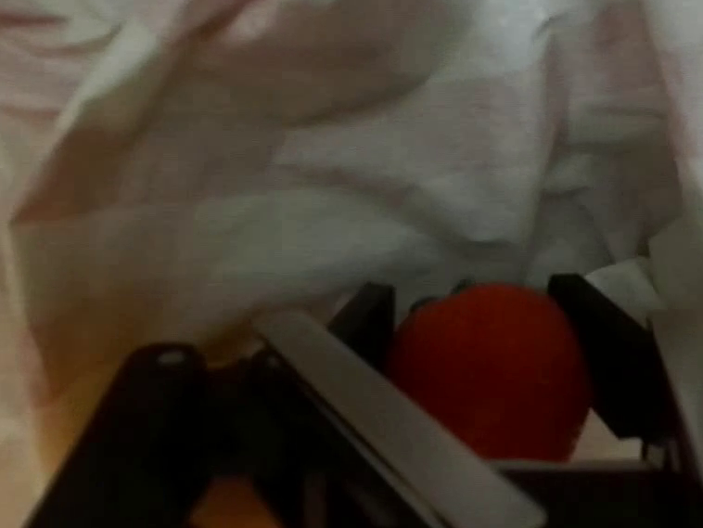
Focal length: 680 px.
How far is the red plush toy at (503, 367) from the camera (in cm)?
13.1
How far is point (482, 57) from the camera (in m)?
0.14
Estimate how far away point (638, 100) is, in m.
0.15
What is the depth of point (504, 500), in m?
0.07
